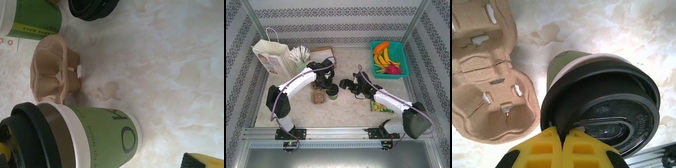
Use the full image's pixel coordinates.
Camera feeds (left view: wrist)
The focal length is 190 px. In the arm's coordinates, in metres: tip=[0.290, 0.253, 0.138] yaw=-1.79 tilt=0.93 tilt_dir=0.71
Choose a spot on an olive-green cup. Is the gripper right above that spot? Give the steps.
Olive-green cup: pixel (108, 140)
Going straight down, the gripper lands at: (188, 133)
Error right in the picture ≈ -0.043 m
Error up in the picture ≈ -0.003 m
Picture right, in the arm's axes = (cos(yaw), sin(yaw)) = (cos(-1.79), sin(-1.79)) = (-0.217, -0.976)
Picture up, in the arm's axes = (-sin(yaw), cos(yaw)) = (0.976, -0.217)
Move = error right × picture right + error up × picture up = -0.043 × (-0.217, -0.976) + (-0.003) × (0.976, -0.217) = (0.006, 0.043) m
Goal = tip + move = (0.290, 0.253) + (0.006, 0.043) = (0.296, 0.296) m
Length of the move = √(0.006² + 0.043²) = 0.043 m
Lined up (within 0.02 m)? 0.043 ≥ 0.02, so no
